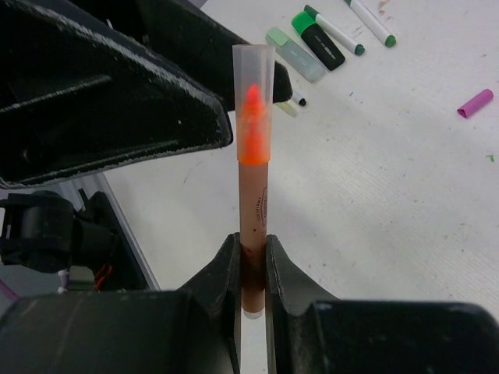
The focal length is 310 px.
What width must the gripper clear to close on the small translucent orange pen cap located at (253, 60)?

~1.1 cm

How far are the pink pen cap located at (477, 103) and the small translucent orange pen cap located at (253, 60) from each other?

~30.4 cm

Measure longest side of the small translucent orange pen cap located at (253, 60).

~3.7 cm

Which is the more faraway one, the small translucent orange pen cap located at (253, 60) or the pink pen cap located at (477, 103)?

the pink pen cap

